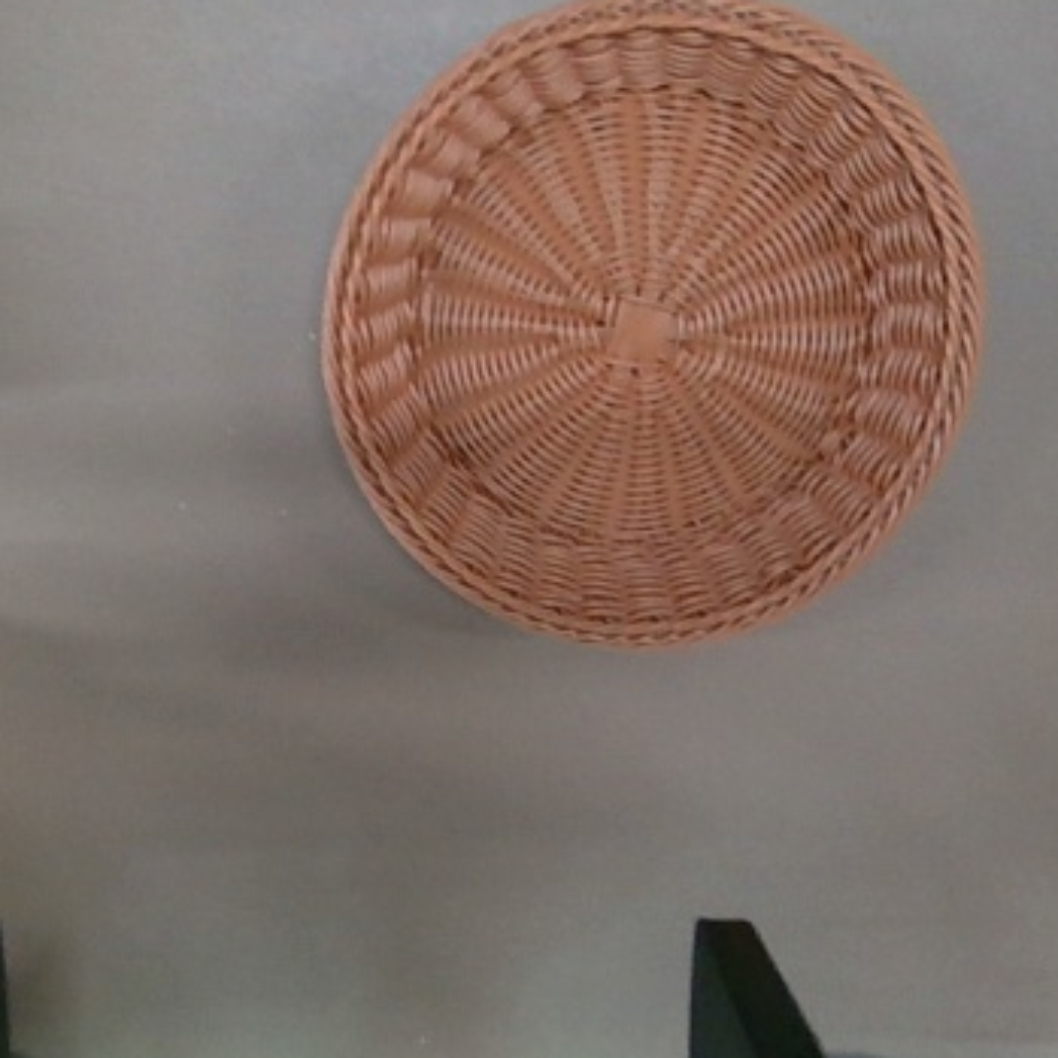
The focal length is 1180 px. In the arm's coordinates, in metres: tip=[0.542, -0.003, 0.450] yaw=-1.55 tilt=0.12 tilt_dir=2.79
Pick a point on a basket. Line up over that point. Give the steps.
Basket: pixel (650, 313)
Spot straight below the gripper: (453, 425)
Error right in the image ~ 0.094 m
Error up in the image ~ 0.054 m
Image right, in the arm's axes = (cos(yaw), sin(yaw)) = (cos(-1.55), sin(-1.55)) = (0.021, -1.000)
Image up, in the arm's axes = (-sin(yaw), cos(yaw)) = (1.000, 0.021)
Move = error right * image right + error up * image up = 0.094 * (0.021, -1.000) + 0.054 * (1.000, 0.021) = (0.056, -0.093) m
Goal = tip + move = (0.542, -0.003) + (0.056, -0.093) = (0.598, -0.096) m
Length of the move = sqrt(0.056**2 + (-0.093)**2) = 0.109 m
Already lined up (within 0.02 m)? 0.109 >= 0.02, so no
